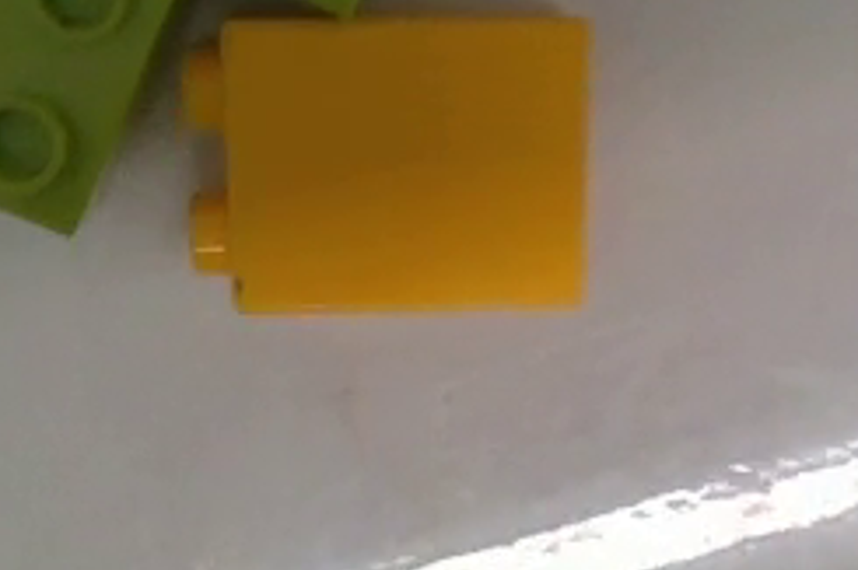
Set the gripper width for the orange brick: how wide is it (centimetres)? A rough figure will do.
Best guess: 4 centimetres.
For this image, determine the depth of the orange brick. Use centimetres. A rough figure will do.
Around 15 centimetres.
